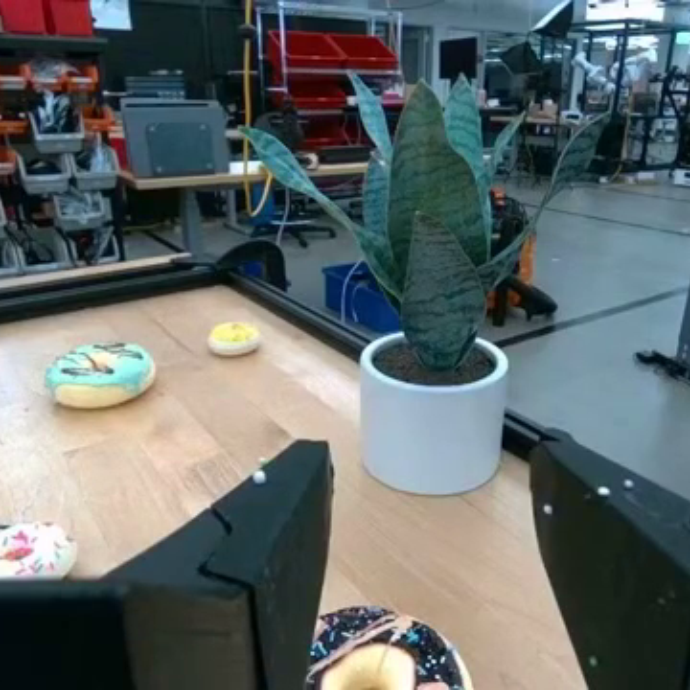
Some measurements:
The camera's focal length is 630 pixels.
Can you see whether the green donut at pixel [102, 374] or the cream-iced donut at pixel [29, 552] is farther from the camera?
green donut
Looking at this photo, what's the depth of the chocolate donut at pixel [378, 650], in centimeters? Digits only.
24.3
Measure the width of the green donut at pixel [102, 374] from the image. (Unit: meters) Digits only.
0.079
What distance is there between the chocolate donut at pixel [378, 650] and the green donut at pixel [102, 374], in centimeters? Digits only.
33.4
